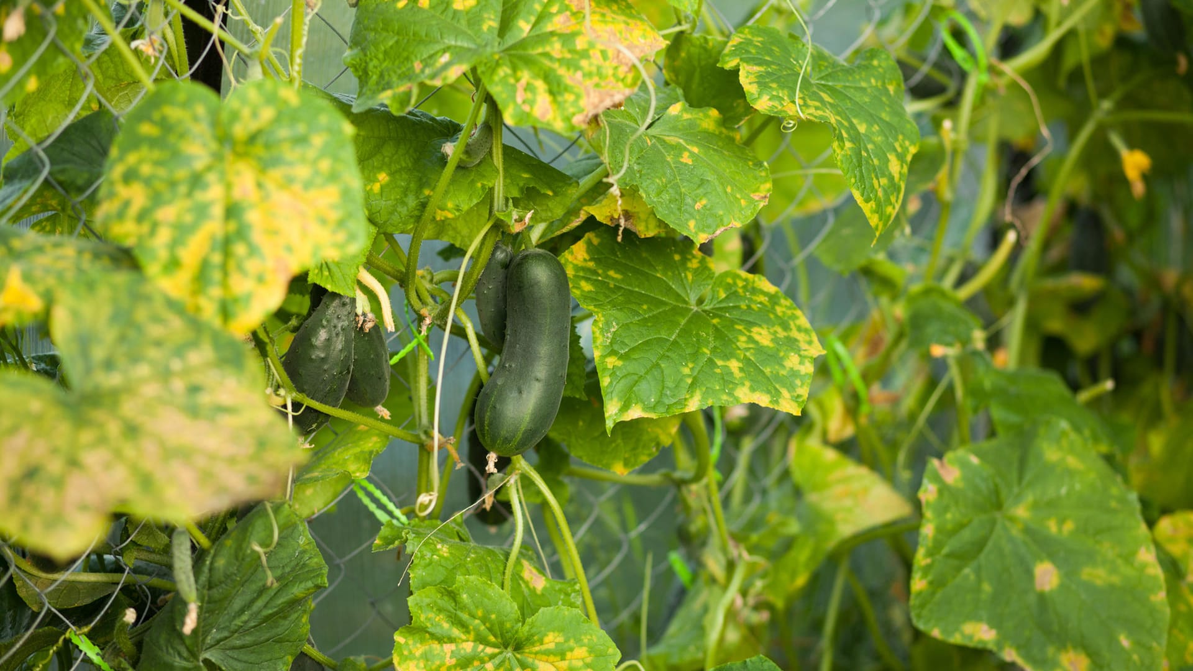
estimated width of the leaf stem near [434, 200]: 0.4 centimeters
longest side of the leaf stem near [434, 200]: 13.0 centimeters
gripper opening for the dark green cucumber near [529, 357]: 3.7 centimeters
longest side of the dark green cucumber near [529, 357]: 11.8 centimeters
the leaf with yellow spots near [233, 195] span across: 11.0 centimeters
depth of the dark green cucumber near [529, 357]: 63.7 centimeters
